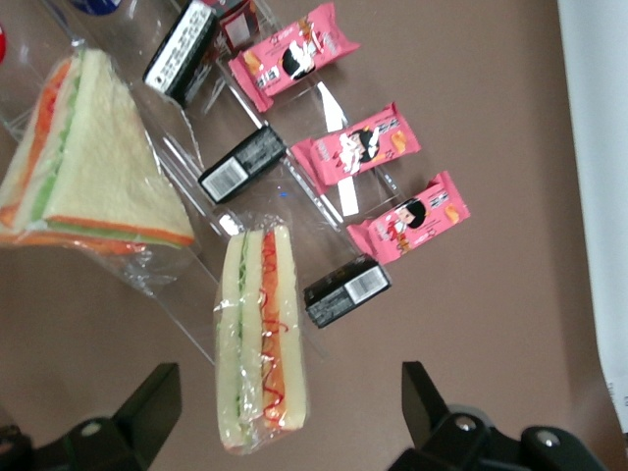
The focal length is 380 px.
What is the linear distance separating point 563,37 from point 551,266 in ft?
0.938

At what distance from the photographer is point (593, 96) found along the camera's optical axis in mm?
474

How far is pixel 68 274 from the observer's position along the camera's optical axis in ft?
1.411

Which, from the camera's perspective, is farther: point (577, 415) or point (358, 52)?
point (577, 415)

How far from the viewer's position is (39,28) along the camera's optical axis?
37.3 centimetres

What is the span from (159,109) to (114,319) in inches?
9.76

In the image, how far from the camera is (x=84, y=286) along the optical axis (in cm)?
43.4

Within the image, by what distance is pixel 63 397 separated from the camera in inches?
17.49

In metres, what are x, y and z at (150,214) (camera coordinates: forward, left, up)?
(0.241, 0.107, 0.014)

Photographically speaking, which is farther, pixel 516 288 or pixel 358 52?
pixel 516 288

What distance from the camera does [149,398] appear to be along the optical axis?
114mm

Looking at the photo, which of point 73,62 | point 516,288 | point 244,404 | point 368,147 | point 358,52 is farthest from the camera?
point 516,288

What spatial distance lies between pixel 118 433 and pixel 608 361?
62.9cm

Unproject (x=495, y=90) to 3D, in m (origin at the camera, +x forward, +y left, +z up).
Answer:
(0.458, -0.216, 0.178)

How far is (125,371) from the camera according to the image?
0.449m

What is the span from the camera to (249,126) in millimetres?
429

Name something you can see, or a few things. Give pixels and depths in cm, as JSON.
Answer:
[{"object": "sandwich", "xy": [260, 339], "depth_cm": 23.5}]

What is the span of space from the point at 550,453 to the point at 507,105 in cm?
46.9
